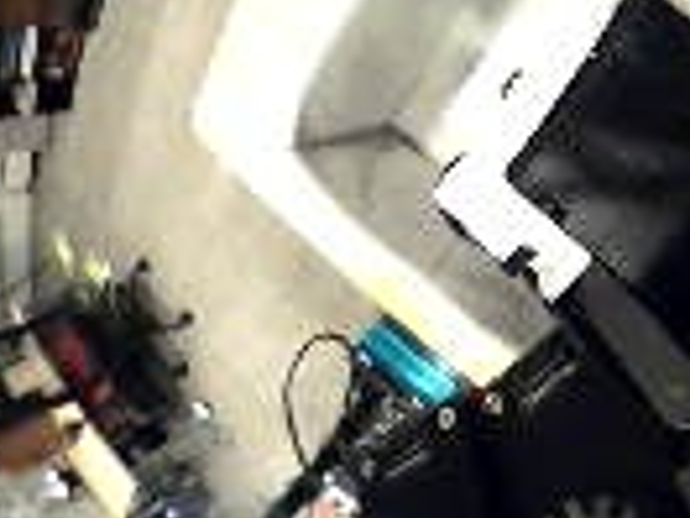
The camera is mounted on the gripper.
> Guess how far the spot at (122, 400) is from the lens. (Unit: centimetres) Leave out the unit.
188.4
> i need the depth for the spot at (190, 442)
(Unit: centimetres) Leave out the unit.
244.8
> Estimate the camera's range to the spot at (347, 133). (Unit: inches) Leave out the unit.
10.8
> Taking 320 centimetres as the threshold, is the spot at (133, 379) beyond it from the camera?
No.
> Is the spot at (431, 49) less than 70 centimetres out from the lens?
Yes.
